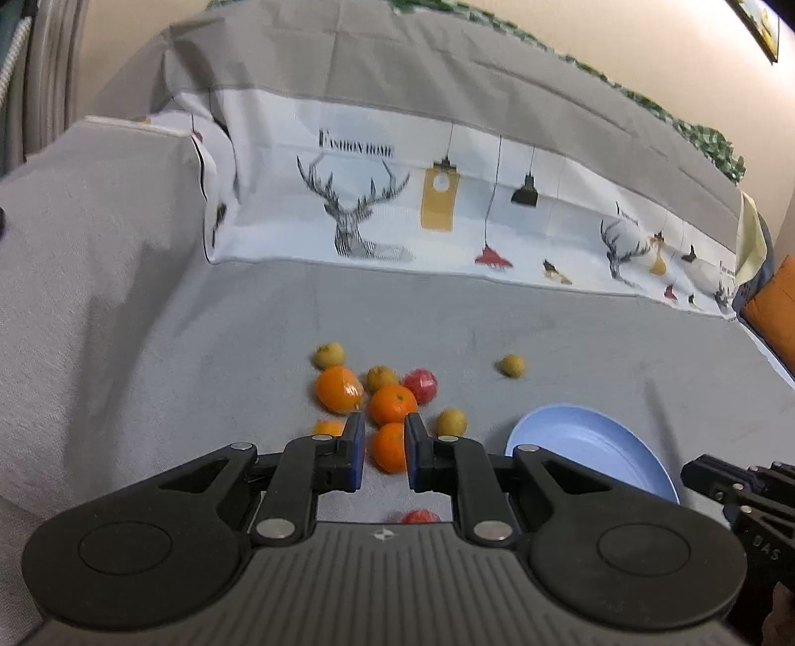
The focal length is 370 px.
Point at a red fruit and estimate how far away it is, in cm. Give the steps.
Pixel: (421, 382)
Edge pixels: (411, 372), (433, 398)
Apparent size = sqrt((433 - 411)^2 + (398 - 372)^2) = 34 px
Actual size ≈ 3.0 cm
Distance = focal length * actual size / apparent size = 370 * 3.0 / 34 = 32.6 cm
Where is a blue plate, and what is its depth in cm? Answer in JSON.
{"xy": [584, 436], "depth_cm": 32.4}
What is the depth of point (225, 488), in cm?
7.2
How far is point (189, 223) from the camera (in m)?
0.33
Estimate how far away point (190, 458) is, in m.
0.22
